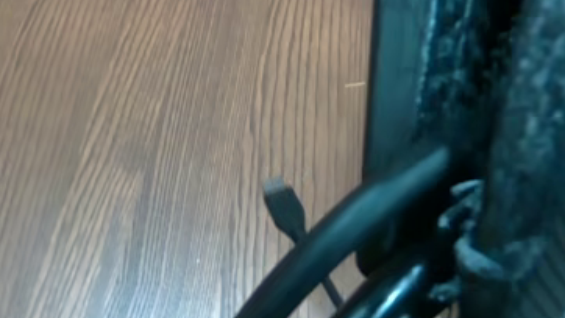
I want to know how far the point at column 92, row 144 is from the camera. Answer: approximately 49.6 cm
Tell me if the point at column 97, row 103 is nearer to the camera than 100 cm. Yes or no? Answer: yes
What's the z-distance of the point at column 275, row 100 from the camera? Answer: approximately 52.2 cm
